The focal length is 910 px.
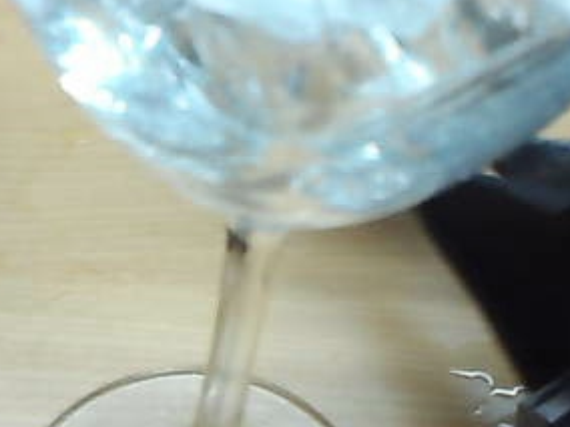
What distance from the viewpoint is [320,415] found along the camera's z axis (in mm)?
207

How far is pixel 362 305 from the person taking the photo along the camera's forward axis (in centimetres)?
23.5

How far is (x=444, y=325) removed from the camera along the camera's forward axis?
235 millimetres

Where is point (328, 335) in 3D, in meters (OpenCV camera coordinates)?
(0.011, 0.030, 0.225)

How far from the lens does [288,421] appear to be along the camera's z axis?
20.4 cm

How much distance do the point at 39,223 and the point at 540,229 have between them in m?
0.128

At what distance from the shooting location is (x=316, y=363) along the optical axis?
0.218 metres

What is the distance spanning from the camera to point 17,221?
0.237 meters

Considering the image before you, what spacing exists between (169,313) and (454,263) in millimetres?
70

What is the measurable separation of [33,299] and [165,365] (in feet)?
0.120

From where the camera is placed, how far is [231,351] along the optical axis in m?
0.217

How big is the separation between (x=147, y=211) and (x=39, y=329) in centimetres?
4.9

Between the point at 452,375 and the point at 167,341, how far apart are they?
0.229ft

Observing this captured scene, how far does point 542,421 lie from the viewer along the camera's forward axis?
0.468 ft

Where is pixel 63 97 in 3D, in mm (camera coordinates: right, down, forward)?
(-68, -36, 280)

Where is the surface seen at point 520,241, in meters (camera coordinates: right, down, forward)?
(0.049, 0.006, 0.187)

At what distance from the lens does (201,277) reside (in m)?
0.233
